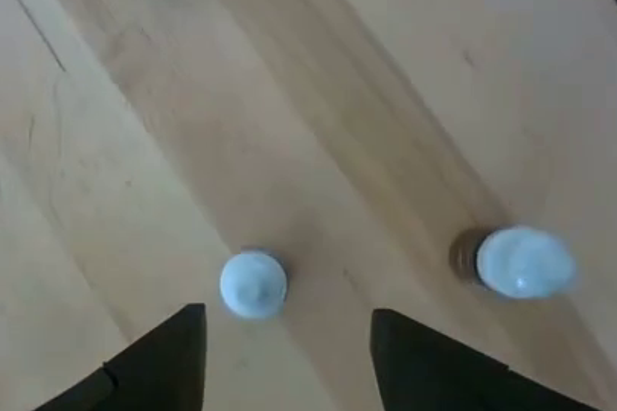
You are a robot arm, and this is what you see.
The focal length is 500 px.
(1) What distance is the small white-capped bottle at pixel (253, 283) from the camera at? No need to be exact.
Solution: 12 cm.
